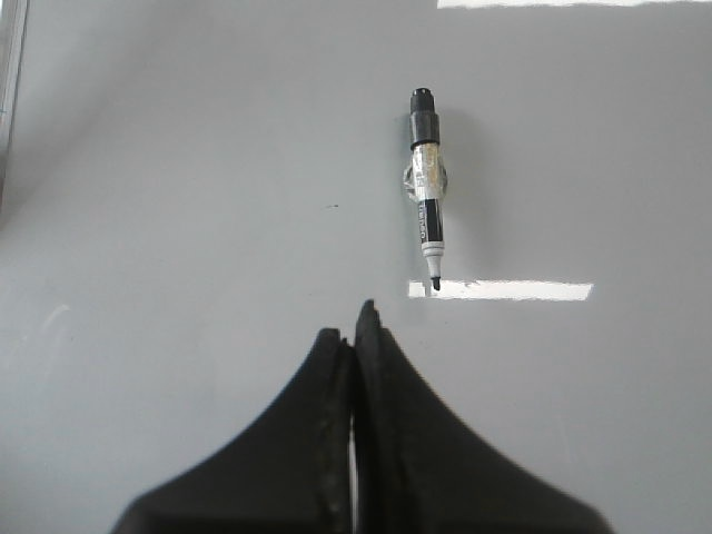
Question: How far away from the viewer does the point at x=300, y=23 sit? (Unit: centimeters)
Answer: The camera is separated from the point at x=300, y=23 by 39.7 cm.

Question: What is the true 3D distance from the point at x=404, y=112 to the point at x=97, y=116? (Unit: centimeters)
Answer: Measured point to point, the point at x=404, y=112 and the point at x=97, y=116 are 21.6 cm apart.

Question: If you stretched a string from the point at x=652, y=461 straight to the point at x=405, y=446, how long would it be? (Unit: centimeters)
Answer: The point at x=405, y=446 lies at a distance from the point at x=652, y=461 of about 34.5 cm.

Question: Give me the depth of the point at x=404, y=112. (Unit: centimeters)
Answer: The range from the camera to the point at x=404, y=112 is 38.6 cm.

